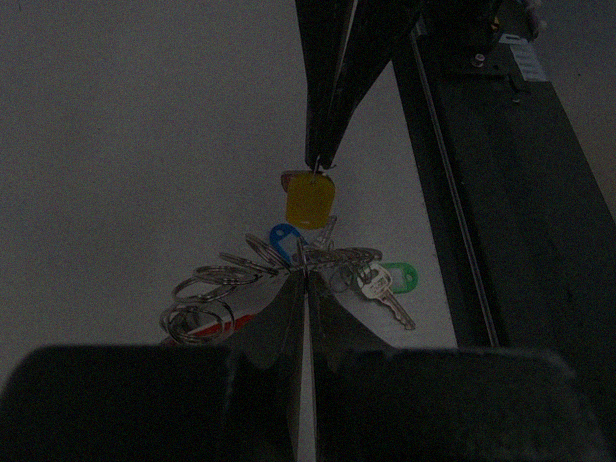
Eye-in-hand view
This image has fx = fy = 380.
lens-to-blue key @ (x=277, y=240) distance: 0.275 m.
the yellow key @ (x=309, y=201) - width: 0.022 m.
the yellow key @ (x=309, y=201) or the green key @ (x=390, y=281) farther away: The green key.
